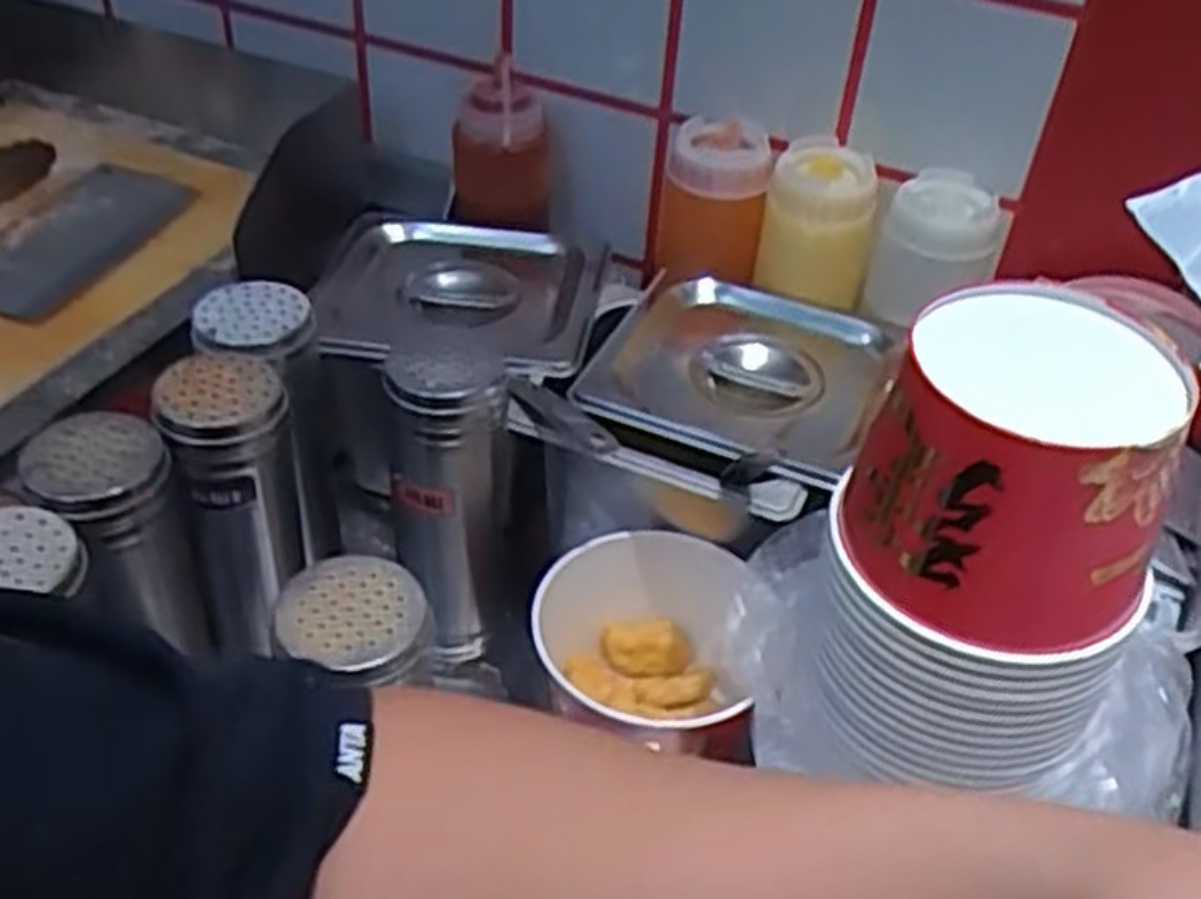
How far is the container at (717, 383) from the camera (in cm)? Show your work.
Edge pixels: (608, 336), (870, 419)
Real span: about 16.3 cm
Span in the image = sqrt((870 - 608)^2 + (419 - 336)^2) = 275 px
Focal length: about 1180 px
Distance from the camera = focal length * real span / span in the image = 1180 * 16.3 / 275 = 69.9 cm
